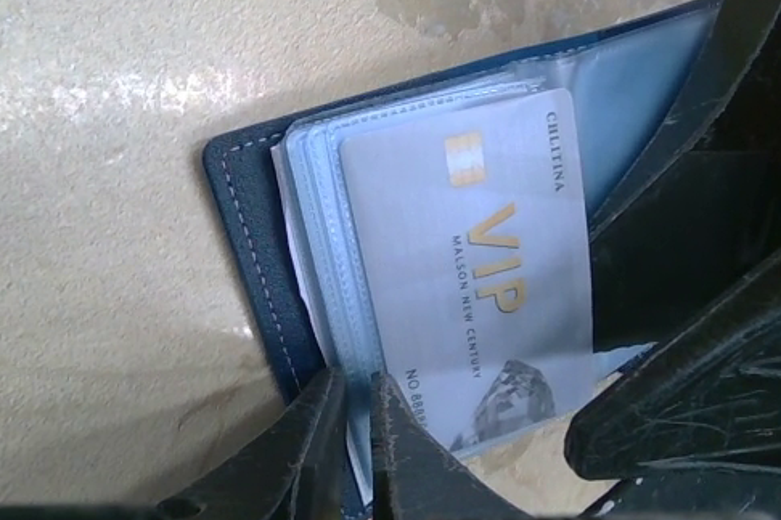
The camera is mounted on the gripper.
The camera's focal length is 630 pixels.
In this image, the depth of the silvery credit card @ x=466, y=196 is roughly 14.0 cm.
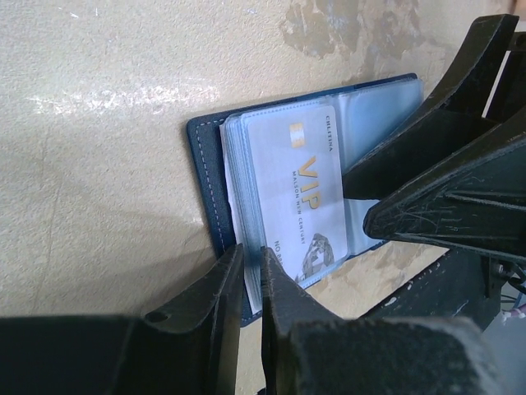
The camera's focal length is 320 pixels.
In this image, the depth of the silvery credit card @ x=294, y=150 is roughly 15.2 cm.
